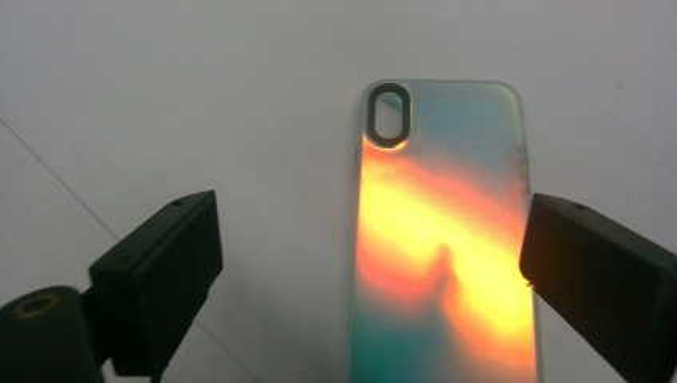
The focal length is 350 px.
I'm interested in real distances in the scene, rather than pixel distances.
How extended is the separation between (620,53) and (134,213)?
0.832 ft

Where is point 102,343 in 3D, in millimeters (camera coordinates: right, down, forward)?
(-42, 27, 62)

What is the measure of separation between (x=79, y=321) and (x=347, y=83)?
0.153 meters

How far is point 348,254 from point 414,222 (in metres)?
0.033

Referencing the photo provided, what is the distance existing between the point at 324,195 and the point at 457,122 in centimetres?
7.4

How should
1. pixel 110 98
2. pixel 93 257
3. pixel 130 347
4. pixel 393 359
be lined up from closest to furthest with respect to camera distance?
pixel 130 347, pixel 393 359, pixel 93 257, pixel 110 98

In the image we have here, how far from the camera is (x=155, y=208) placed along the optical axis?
0.545 ft

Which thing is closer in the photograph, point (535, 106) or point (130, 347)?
point (130, 347)

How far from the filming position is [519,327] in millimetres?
142

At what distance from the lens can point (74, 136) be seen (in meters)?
0.180

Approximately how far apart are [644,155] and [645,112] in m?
0.023

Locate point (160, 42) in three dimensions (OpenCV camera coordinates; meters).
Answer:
(-0.100, -0.084, 0.194)

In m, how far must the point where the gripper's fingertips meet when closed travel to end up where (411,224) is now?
0.050

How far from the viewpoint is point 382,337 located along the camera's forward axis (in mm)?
144

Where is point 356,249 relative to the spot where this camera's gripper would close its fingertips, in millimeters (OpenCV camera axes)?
(0, 19, 42)

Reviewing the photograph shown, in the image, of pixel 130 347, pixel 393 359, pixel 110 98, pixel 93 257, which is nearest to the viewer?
pixel 130 347

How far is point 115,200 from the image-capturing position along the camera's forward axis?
169mm

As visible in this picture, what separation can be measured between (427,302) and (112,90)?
0.194 metres

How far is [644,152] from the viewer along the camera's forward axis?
0.159 m

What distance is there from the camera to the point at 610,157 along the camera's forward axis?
0.159 metres

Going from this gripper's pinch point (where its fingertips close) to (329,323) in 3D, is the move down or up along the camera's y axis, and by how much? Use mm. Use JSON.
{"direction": "down", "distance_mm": 50}

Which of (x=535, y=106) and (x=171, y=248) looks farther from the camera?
(x=535, y=106)

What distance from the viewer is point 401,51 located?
0.599 ft

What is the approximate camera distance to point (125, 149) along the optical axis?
6.94 inches

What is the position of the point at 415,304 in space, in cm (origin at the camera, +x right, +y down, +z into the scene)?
(3.3, 4.8, 14.6)

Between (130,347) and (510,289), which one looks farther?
(510,289)

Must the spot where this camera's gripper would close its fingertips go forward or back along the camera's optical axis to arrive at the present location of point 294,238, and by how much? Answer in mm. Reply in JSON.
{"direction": "forward", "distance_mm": 45}
